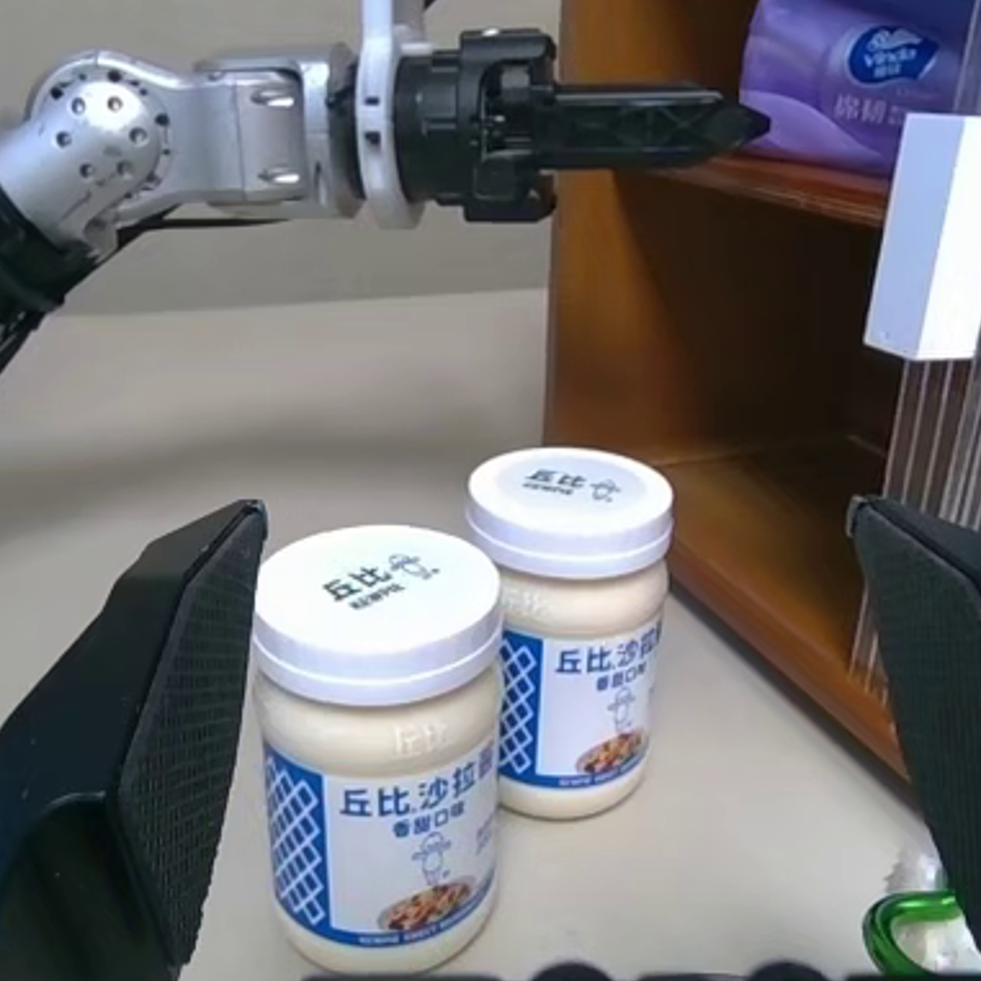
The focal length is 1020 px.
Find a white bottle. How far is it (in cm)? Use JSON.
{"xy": [575, 526], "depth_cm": 24.7}
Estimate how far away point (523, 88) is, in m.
0.32
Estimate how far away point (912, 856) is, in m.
0.16
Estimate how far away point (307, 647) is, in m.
0.20
